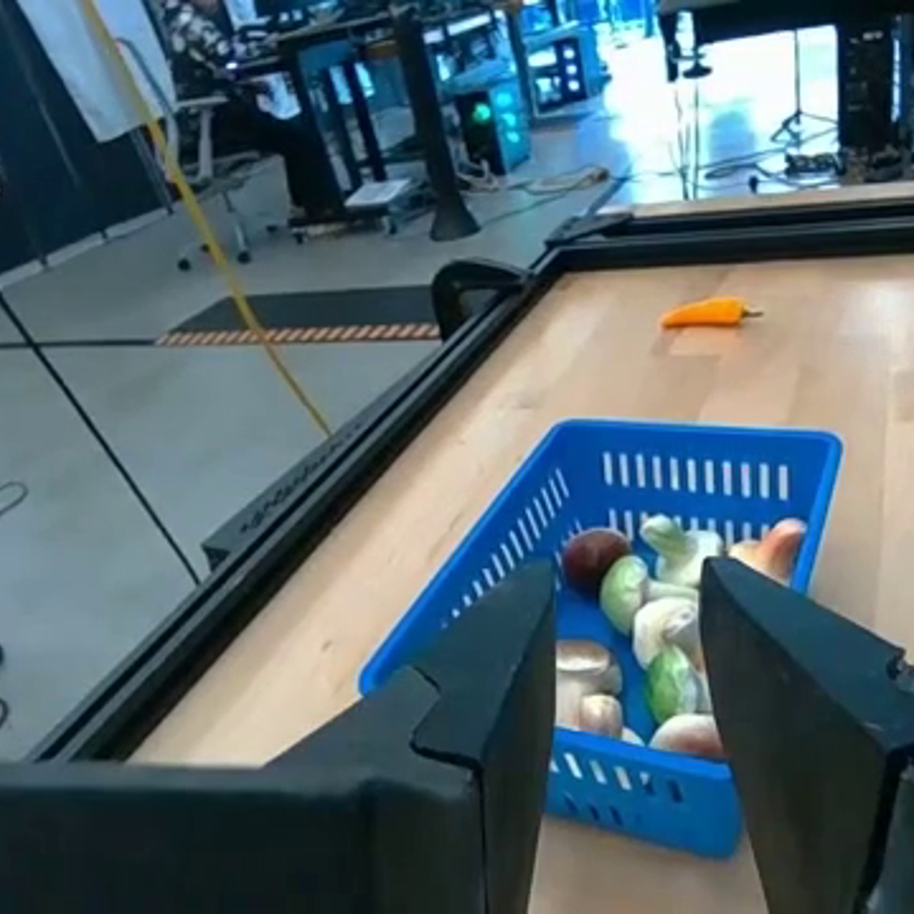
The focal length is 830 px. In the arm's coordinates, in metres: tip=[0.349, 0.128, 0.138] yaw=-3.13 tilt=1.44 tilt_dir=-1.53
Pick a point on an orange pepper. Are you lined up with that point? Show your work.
Orange pepper: pixel (717, 313)
Spot straight below the gripper: below the picture
Offset right in the picture ≈ 0.070 m
Offset up in the picture ≈ 0.423 m
Picture right, in the arm's axes = (cos(yaw), sin(yaw)) = (cos(-3.13), sin(-3.13)) = (-1.000, -0.012)
Picture up, in the arm's axes = (-sin(yaw), cos(yaw)) = (0.012, -1.000)
Move = offset right · picture right + offset up · picture up = 0.070 · (-1.000, -0.012) + 0.423 · (0.012, -1.000) = (-0.065, -0.424) m
New position = tip + move = (0.349, 0.128) + (-0.065, -0.424) = (0.284, -0.296) m
Length of the move = √((-0.065)² + (-0.424)²) = 0.429 m
Lined up (within 0.02 m)? 0.429 ≥ 0.02, so no
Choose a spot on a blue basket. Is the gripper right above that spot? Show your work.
Blue basket: pixel (610, 473)
Spot straight below the gripper: below the picture
Offset right in the picture ≈ -0.008 m
Offset up in the picture ≈ 0.207 m
Picture right, in the arm's axes = (cos(yaw), sin(yaw)) = (cos(-3.13), sin(-3.13)) = (-1.000, -0.012)
Picture up, in the arm's axes = (-sin(yaw), cos(yaw)) = (0.012, -1.000)
Move = offset right · picture right + offset up · picture up = -0.008 · (-1.000, -0.012) + 0.207 · (0.012, -1.000) = (0.010, -0.207) m
New position = tip + move = (0.349, 0.128) + (0.010, -0.207) = (0.359, -0.079) m
Length of the move = √(0.010² + (-0.207)²) = 0.207 m
Lined up (within 0.02 m)? 0.207 ≥ 0.02, so no
